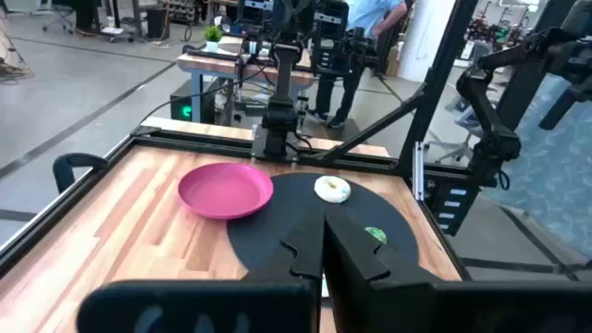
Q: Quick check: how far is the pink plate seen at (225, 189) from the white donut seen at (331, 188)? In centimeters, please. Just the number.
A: 24.2
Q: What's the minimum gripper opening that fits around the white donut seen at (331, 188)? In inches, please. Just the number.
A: 3.2
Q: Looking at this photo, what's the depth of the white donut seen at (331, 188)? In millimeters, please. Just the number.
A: 698
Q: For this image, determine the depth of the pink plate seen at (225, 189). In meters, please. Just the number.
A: 0.668
